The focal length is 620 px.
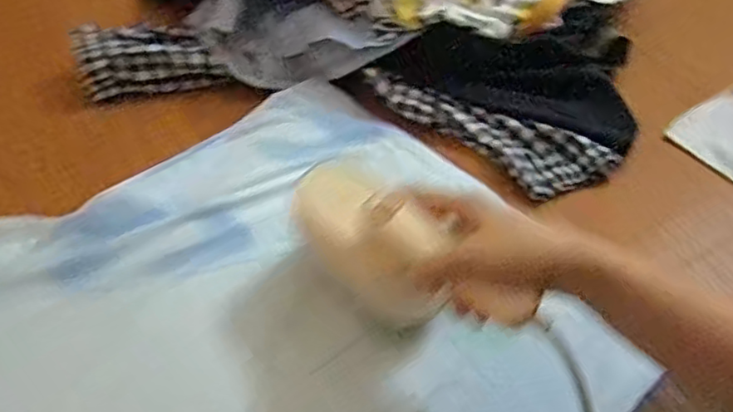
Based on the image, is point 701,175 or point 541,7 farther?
point 541,7

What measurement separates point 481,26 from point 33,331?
48.0 centimetres

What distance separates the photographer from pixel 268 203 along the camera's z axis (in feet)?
1.952

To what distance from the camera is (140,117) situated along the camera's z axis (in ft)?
2.365

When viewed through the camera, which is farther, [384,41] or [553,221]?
[384,41]

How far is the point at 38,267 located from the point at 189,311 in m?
0.128

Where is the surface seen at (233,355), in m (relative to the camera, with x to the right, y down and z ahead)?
(-0.103, 0.121, 0.523)

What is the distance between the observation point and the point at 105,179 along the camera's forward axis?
0.664 metres

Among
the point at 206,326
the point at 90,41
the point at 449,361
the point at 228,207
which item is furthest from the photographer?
the point at 90,41

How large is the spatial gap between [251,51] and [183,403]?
0.390 metres

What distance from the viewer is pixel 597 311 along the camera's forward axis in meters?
0.368

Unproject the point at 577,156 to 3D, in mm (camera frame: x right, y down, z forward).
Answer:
(211, -50, 598)

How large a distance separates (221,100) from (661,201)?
47.8cm

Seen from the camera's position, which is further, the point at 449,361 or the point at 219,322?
the point at 219,322

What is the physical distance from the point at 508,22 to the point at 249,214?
33.3 centimetres

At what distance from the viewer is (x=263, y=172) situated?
2.083 ft

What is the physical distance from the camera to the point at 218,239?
1.898ft

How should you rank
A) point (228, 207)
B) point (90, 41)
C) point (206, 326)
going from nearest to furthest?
point (206, 326) < point (228, 207) < point (90, 41)

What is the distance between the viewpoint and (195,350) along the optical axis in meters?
0.525

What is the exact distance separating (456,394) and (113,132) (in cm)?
46.4

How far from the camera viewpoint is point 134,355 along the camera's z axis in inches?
20.52

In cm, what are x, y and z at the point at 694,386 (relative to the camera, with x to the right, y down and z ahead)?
(19.6, 10.8, 34.1)

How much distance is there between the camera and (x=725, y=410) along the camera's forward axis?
0.329 m
